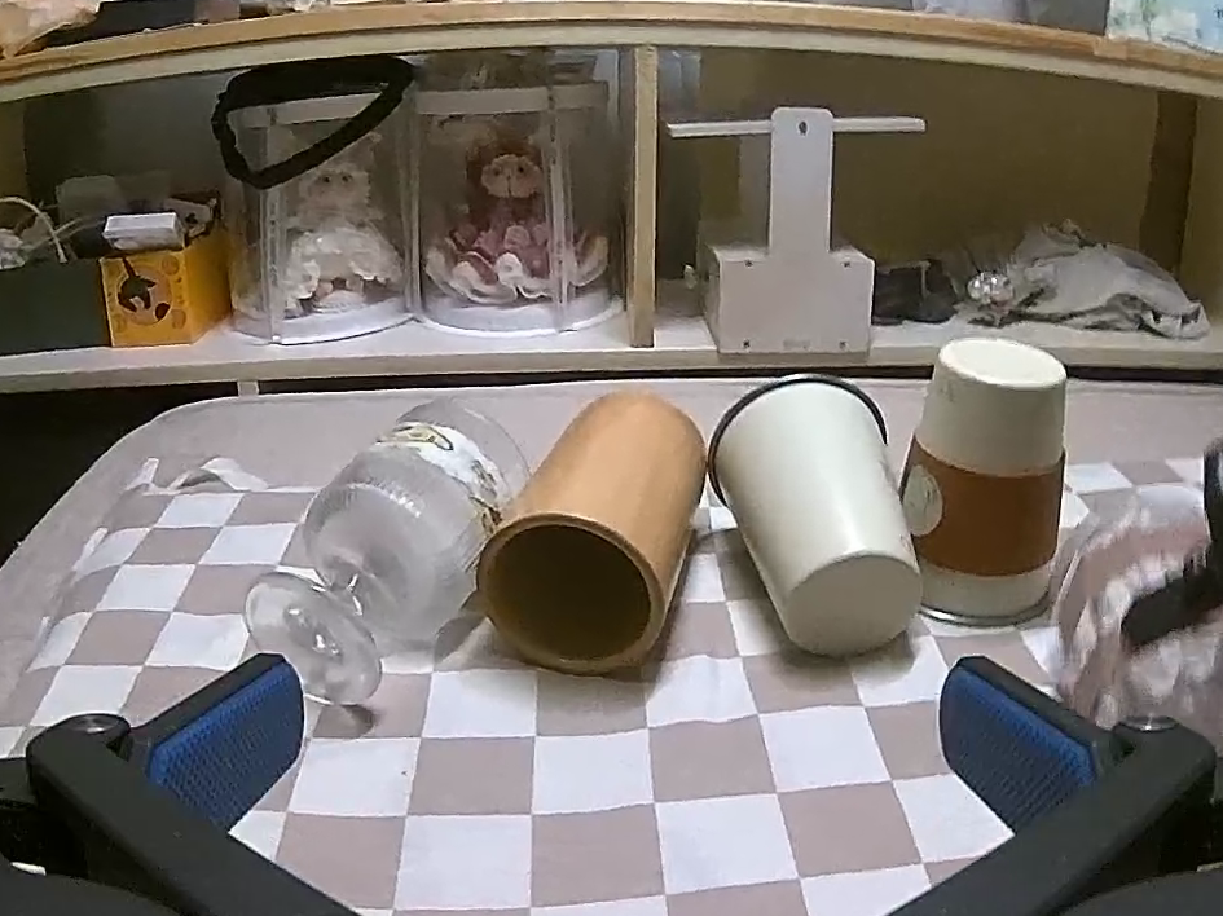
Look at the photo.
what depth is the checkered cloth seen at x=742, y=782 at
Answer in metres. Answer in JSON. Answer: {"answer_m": 0.307}
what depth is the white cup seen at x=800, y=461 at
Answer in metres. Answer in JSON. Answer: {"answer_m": 0.389}
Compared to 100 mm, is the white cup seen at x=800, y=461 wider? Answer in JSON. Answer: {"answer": false}
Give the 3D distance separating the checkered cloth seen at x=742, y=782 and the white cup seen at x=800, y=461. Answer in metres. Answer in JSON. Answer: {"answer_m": 0.137}
